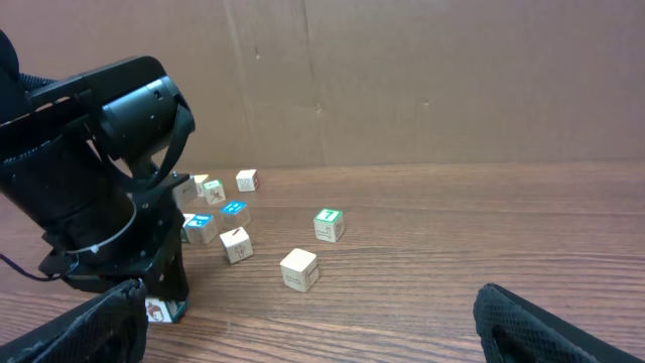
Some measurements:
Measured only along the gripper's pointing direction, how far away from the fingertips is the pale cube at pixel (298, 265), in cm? ~20.5 cm
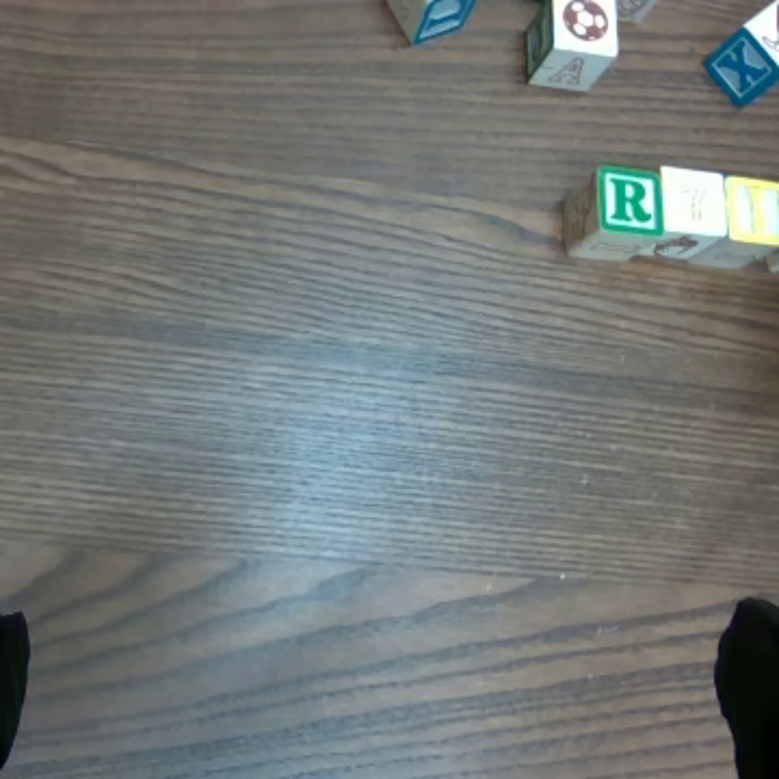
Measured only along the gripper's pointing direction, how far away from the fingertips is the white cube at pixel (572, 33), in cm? ~27.3 cm
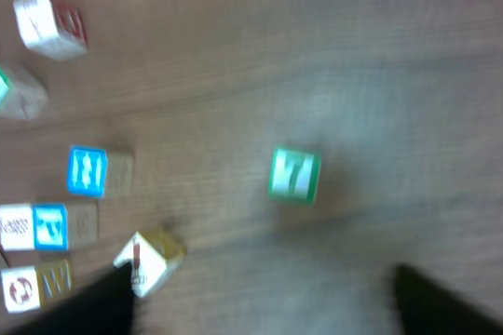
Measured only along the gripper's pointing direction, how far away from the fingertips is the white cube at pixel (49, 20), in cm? ~17.0 cm
